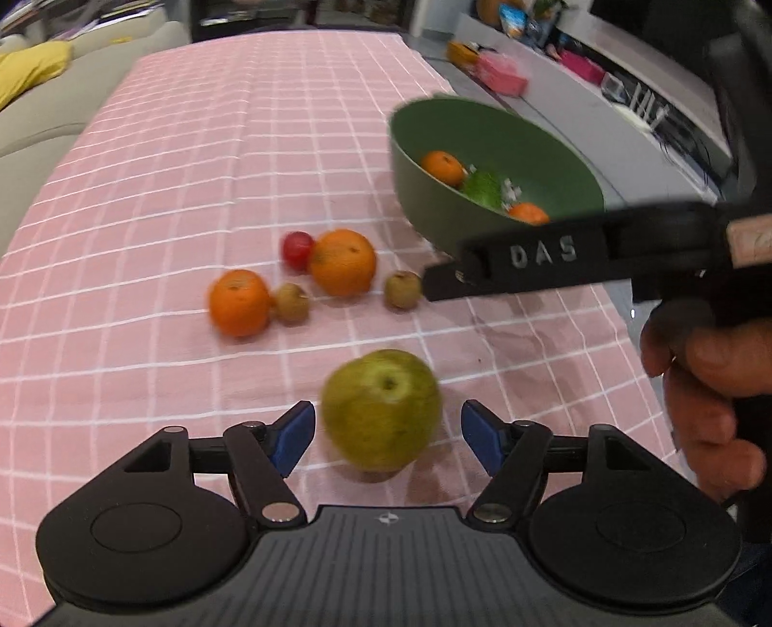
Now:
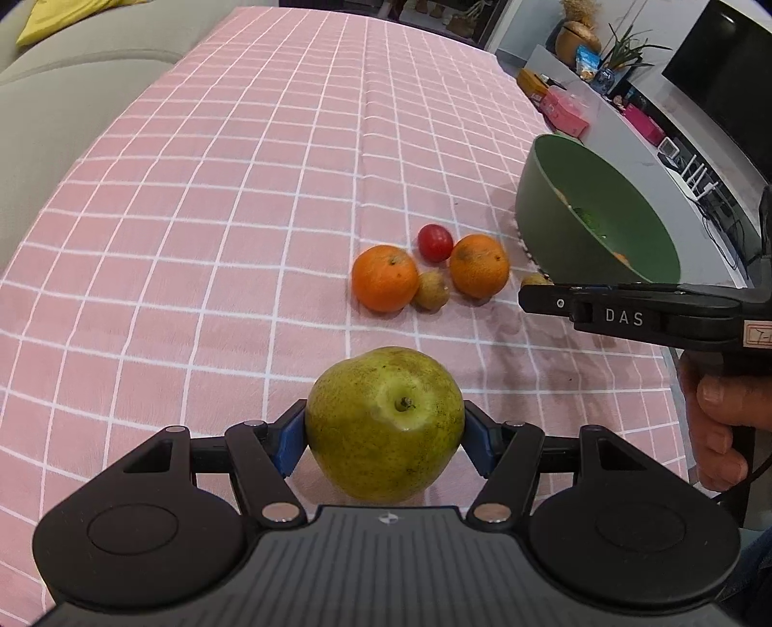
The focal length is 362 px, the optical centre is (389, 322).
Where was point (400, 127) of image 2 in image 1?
[278, 138]
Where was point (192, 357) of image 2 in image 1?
[94, 413]
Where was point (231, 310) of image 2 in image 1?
[120, 364]
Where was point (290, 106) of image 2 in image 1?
[173, 151]
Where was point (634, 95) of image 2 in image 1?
[567, 41]
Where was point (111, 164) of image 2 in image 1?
[29, 253]
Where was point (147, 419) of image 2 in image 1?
[72, 471]
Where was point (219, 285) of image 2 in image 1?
[110, 344]
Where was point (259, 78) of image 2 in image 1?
[147, 130]
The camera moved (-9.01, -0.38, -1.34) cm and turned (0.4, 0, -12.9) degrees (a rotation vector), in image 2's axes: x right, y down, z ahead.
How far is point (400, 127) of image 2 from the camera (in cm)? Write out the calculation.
Match in image 1: (278, 138)
Lens distortion: too large to triangulate
Estimated depth: about 37.6 cm
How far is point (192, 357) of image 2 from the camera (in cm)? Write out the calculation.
Match in image 1: (94, 413)
Lens distortion: too large to triangulate
Estimated depth: about 19.1 cm
